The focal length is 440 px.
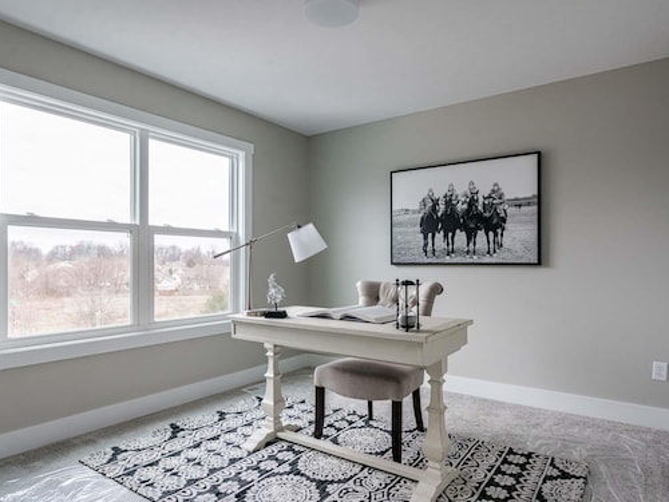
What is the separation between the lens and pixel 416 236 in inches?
152

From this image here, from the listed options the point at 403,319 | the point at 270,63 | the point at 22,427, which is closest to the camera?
the point at 403,319

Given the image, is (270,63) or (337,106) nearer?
(270,63)

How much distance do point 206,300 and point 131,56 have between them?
1859 mm

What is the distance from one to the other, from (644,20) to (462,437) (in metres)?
2.59

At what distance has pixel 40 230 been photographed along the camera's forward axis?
8.87ft

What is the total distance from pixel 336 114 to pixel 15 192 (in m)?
2.52

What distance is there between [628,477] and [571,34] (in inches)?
95.6

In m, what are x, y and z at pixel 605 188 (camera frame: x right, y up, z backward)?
(1.89, 0.44, -3.04)

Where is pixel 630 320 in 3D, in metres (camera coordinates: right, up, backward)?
(2.02, -0.47, -2.93)

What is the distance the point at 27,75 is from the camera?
2577mm

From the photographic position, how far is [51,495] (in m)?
2.02

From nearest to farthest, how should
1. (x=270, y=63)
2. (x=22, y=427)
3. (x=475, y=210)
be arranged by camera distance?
1. (x=22, y=427)
2. (x=270, y=63)
3. (x=475, y=210)

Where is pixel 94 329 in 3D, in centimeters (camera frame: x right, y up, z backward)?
(-160, -53, -293)

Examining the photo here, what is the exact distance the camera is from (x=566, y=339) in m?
3.16

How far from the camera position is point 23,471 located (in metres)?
2.25

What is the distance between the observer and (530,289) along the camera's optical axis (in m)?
3.33

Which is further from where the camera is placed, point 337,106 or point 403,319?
point 337,106

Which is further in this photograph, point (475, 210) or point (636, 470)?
point (475, 210)

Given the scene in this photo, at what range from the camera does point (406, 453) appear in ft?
7.95

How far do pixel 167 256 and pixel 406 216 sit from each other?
2.02m

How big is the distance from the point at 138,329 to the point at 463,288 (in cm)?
254

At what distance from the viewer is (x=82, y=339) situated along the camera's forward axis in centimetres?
285
